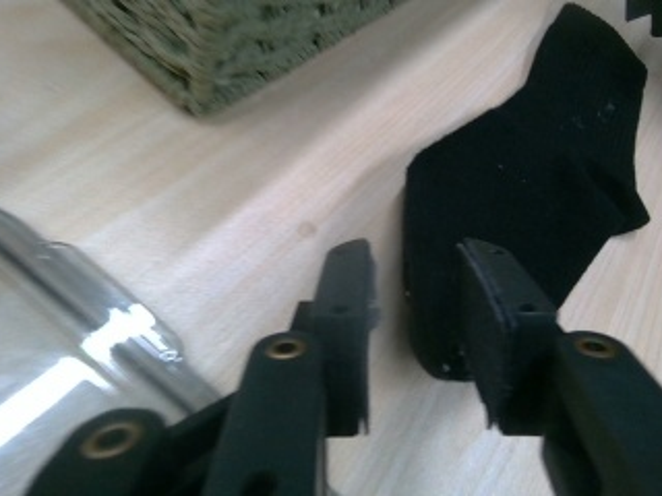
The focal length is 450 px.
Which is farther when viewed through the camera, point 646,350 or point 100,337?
point 646,350

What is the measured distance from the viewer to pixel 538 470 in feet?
0.46

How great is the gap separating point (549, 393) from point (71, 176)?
12.9cm

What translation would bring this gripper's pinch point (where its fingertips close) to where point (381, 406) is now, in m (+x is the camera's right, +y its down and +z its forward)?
(-0.005, 0.039, 0.019)

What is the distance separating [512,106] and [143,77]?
0.15 meters

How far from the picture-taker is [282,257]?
14.1 centimetres

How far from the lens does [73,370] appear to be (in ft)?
0.36

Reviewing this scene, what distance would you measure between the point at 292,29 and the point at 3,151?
0.299ft

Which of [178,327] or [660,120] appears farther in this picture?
[660,120]

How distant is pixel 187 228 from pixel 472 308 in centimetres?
8.5

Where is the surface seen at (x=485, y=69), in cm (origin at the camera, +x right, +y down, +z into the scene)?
(7.7, -9.0, 21.8)

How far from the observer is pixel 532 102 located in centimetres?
21.2

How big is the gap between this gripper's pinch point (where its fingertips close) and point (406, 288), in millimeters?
27

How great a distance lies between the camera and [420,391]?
137 mm

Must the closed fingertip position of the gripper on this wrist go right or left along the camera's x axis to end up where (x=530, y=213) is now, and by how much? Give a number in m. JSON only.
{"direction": "right", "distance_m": 0.062}

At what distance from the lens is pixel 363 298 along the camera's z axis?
8.1cm

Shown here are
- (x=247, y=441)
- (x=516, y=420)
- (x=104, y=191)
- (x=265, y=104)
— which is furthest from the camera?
(x=265, y=104)

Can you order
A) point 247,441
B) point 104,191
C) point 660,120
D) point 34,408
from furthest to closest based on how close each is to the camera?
point 660,120 > point 104,191 > point 34,408 > point 247,441

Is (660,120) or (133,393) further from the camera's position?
(660,120)

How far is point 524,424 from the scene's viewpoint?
7.6 cm

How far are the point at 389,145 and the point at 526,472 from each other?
0.408ft

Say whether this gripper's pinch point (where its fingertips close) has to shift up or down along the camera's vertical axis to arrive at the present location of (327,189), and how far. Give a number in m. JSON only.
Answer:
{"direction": "up", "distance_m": 0.028}

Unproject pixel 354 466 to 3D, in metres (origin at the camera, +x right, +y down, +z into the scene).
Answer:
(0.007, 0.060, 0.122)

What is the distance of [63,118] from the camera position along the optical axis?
13.6 cm

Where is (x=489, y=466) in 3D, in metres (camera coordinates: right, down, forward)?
(0.049, 0.068, 0.134)

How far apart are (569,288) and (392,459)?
0.10m

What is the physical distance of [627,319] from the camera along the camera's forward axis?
0.595ft
